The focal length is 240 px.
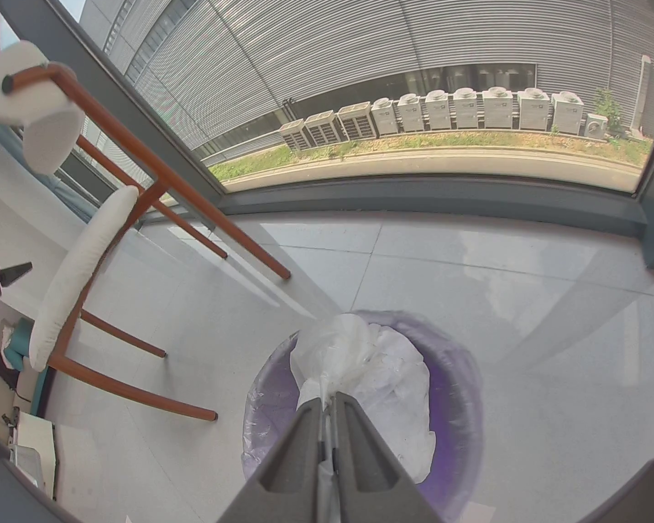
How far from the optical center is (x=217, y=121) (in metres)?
0.658

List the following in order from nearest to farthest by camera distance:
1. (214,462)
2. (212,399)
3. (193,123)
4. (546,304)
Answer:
1. (546,304)
2. (214,462)
3. (212,399)
4. (193,123)

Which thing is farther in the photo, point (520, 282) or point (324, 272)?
point (324, 272)

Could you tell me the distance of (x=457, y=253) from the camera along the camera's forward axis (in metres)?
0.458

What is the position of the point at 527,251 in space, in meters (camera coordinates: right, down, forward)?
(0.404, -0.026, 0.390)

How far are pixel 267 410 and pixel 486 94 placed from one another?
1.953ft

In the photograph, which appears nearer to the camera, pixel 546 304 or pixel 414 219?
pixel 546 304

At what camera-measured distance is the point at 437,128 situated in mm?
437

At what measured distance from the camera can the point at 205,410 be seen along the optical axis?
46.5 centimetres

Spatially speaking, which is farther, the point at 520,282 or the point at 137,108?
the point at 137,108

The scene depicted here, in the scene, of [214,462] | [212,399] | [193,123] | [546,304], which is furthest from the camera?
[193,123]

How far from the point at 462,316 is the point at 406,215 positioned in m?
0.283

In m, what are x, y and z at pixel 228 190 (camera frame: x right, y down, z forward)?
(-0.424, -0.312, 0.971)

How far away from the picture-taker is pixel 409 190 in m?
0.545

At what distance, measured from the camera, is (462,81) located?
332 millimetres

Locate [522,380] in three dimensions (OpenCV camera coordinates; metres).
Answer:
(0.319, 0.189, 0.286)

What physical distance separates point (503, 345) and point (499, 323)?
0.134 ft

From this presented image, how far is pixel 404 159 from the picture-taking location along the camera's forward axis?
0.538 meters

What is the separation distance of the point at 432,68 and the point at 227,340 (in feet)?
2.543

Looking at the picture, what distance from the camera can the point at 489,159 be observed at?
16.82 inches

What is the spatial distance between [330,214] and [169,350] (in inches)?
28.01

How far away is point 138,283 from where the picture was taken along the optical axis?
1138mm

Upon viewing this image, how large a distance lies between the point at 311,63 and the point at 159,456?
1101 mm
